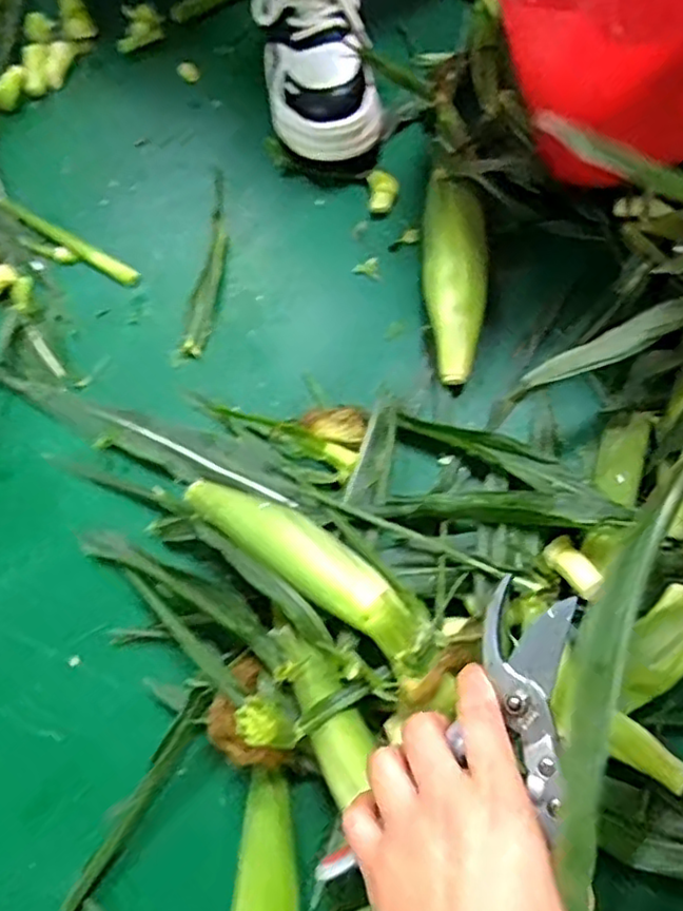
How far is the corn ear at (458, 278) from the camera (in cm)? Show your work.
Endpoints: (454, 180), (454, 388)
True span ≈ 19.1 cm
Span in the image = 388 − 180 = 208 px
Focal length ≈ 680 px
Distance from the camera = focal length × true span ÷ span in the image = 680 × 19.1 ÷ 208 = 62.4 cm
